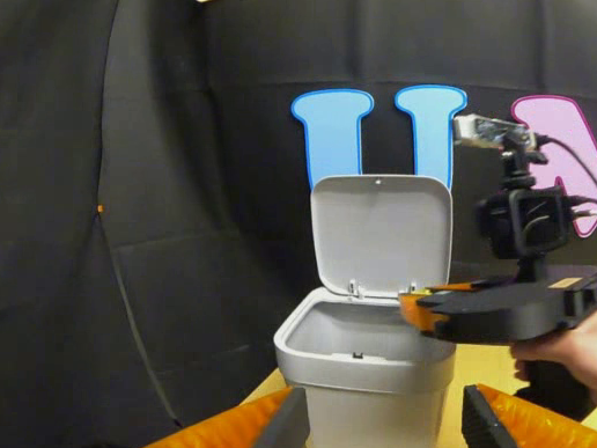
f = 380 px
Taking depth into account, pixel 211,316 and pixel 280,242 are 32 cm apart.
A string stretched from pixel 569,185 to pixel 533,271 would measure 46 cm.
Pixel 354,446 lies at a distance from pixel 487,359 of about 46 cm.
